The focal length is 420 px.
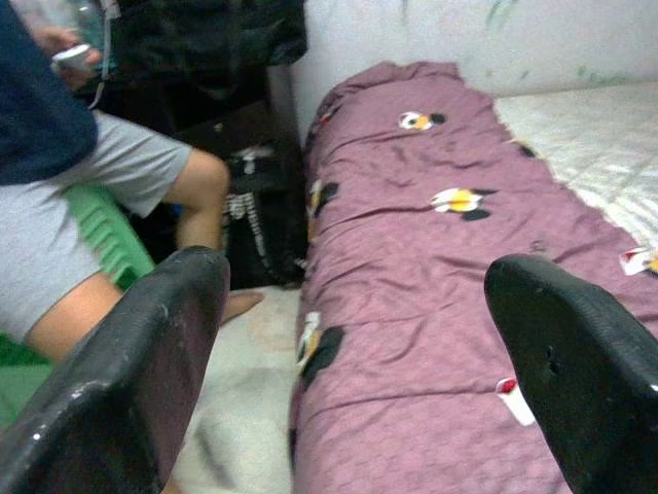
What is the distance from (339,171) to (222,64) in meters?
0.38

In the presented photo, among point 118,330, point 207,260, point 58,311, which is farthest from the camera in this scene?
point 58,311

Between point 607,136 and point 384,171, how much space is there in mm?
582

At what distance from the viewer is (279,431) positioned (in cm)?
90.7

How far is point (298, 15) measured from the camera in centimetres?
103.7

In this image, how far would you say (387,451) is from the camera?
392mm

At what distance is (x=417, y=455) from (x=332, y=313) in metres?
0.26

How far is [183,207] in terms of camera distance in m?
0.96

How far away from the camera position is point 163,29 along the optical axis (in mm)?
979

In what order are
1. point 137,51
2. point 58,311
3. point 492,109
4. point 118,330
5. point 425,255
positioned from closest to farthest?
point 118,330 < point 58,311 < point 425,255 < point 137,51 < point 492,109

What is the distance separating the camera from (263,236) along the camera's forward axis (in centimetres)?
119.8

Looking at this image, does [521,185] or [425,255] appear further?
[521,185]

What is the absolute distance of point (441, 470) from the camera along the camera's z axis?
0.36 metres

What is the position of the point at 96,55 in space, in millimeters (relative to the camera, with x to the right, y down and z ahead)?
(-437, -359, 774)

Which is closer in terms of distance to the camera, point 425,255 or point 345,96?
point 425,255

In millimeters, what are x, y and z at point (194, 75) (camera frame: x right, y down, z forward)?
(-337, -424, 1027)

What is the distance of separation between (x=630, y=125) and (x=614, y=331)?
1295 mm

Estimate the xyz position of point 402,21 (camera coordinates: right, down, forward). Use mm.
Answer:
(220, -714, 1312)

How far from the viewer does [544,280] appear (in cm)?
7.8

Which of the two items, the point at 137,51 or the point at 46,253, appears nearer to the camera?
the point at 46,253

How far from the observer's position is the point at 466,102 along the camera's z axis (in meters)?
1.22

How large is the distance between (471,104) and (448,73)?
0.18 metres

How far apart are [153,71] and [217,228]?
1.385 ft
